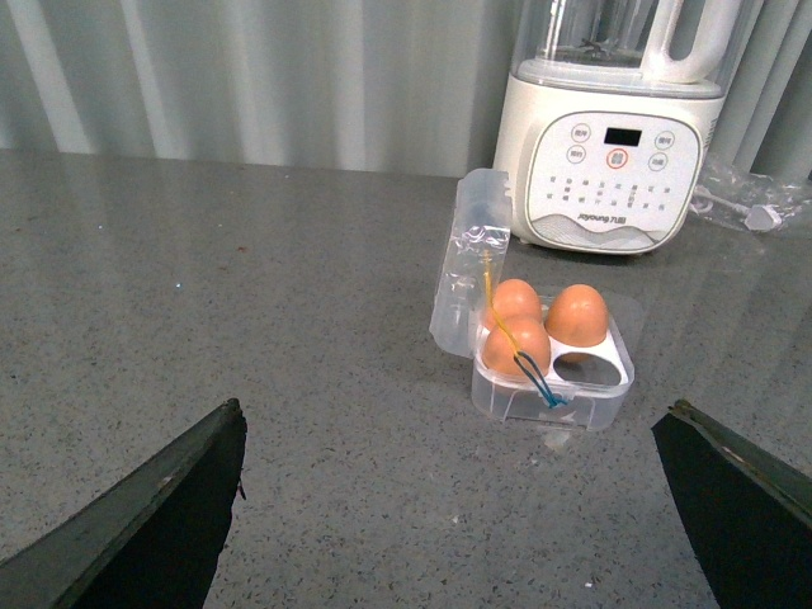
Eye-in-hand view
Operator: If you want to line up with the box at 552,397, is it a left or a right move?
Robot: right
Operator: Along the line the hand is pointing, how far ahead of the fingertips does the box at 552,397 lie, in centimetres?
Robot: 16.2
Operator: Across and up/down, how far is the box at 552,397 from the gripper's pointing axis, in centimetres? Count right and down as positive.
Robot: 8.0, 12.9
